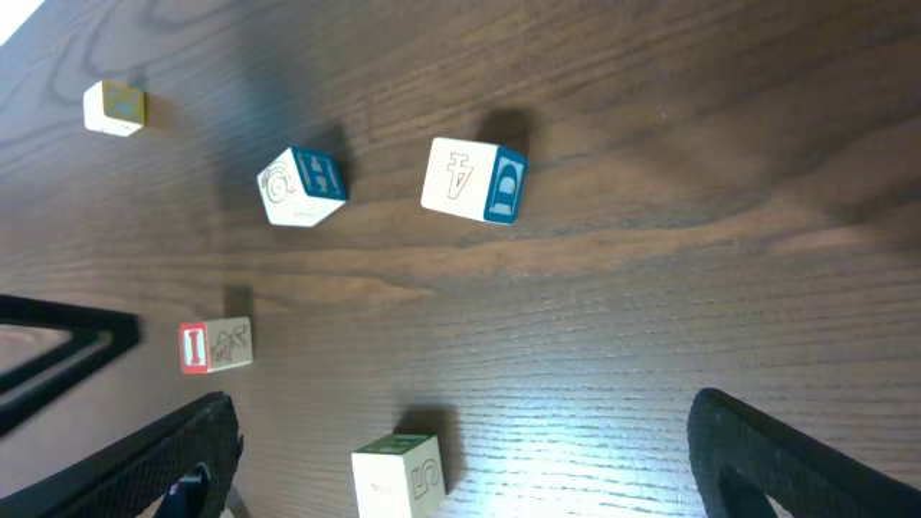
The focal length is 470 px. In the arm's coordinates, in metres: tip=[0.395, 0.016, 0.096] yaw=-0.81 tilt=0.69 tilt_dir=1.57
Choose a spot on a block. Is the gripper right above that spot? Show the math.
Block: at (475, 173)
Spot straight below the gripper: (594, 350)
Gap right in the image ≈ -0.038 m
Gap up in the image ≈ 0.069 m
Image right, in the arm's axes = (cos(yaw), sin(yaw)) = (cos(-0.81), sin(-0.81)) = (0.689, -0.724)
Image up, in the arm's axes = (-sin(yaw), cos(yaw)) = (0.724, 0.689)
Move = gap right × image right + gap up × image up = -0.038 × (0.689, -0.724) + 0.069 × (0.724, 0.689) = (0.024, 0.075) m
New position = tip + move = (0.395, 0.016) + (0.024, 0.075) = (0.419, 0.091) m
Length of the move = √(0.024² + 0.075²) = 0.079 m
Lined up (within 0.02 m)? 0.079 ≥ 0.02, so no
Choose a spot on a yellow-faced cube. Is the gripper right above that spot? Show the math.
Yellow-faced cube: at (112, 101)
Spot straight below the gripper: (594, 350)
Gap right in the image ≈ -0.360 m
Gap up in the image ≈ 0.159 m
Image right, in the arm's axes = (cos(yaw), sin(yaw)) = (cos(-0.81), sin(-0.81)) = (0.689, -0.724)
Image up, in the arm's axes = (-sin(yaw), cos(yaw)) = (0.724, 0.689)
Move = gap right × image right + gap up × image up = -0.360 × (0.689, -0.724) + 0.159 × (0.724, 0.689) = (-0.133, 0.370) m
New position = tip + move = (0.395, 0.016) + (-0.133, 0.370) = (0.262, 0.386) m
Length of the move = √((-0.133)² + 0.370²) = 0.393 m
Lined up (within 0.02 m)? 0.393 ≥ 0.02, so no
